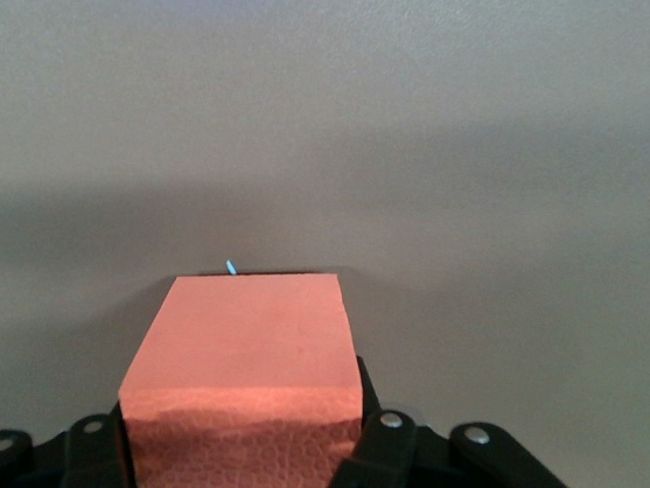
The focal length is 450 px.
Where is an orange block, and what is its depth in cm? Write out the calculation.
Pixel: (242, 391)
Edge pixels: (124, 381), (360, 381)
Size in the image = 360 - 124 = 236 px
Real size ≈ 5.7 cm
Distance from the camera = focal length × real size / size in the image = 450 × 5.7 / 236 = 10.9 cm
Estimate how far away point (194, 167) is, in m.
0.165
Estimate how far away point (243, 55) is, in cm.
15.5
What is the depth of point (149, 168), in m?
0.165
